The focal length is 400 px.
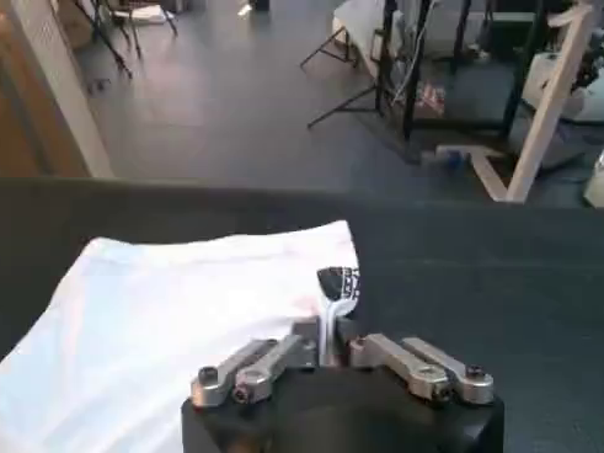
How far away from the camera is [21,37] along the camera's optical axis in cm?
73.2

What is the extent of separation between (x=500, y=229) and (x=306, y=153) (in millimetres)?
1747

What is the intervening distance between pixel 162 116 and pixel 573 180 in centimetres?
216.6

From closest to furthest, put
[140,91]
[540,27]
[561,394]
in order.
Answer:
[561,394]
[540,27]
[140,91]

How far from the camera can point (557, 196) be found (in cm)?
165.5

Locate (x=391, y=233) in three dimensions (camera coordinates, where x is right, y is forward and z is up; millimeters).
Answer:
(63, 280, -5)

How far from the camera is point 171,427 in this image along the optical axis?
0.171m

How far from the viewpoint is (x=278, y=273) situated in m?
0.237

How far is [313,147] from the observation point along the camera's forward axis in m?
2.032

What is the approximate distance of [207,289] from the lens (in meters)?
0.231

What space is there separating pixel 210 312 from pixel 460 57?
3.481 meters

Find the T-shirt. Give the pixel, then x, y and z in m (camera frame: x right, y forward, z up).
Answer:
(183, 320), at (-0.063, 0.216, -0.051)

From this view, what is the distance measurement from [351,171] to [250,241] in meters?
1.618

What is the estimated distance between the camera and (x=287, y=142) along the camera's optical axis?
82.25 inches

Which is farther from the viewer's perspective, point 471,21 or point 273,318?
point 471,21

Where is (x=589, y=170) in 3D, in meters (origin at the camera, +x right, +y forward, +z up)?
(1.325, 1.803, 0.257)

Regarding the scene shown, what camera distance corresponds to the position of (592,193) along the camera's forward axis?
1.562 meters

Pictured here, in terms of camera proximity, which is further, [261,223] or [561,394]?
[261,223]
